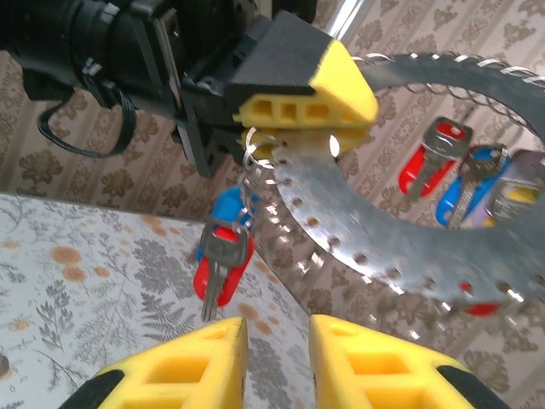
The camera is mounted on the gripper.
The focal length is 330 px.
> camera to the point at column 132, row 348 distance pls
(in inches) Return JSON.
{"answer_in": 16.1}
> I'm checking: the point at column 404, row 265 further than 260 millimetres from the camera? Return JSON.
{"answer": false}
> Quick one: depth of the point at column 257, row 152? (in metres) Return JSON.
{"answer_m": 0.155}
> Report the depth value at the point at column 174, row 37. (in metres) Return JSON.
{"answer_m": 0.135}
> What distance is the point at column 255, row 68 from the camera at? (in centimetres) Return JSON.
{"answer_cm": 14.1}
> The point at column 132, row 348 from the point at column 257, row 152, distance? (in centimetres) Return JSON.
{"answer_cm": 36.5}
